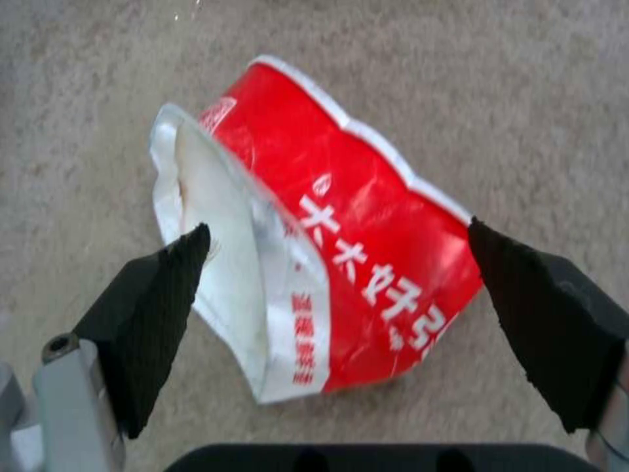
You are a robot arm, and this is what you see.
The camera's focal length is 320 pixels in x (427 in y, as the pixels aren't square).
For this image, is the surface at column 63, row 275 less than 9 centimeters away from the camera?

no

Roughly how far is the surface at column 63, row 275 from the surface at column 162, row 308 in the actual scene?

0.118 meters

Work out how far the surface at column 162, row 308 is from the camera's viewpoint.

0.091 meters

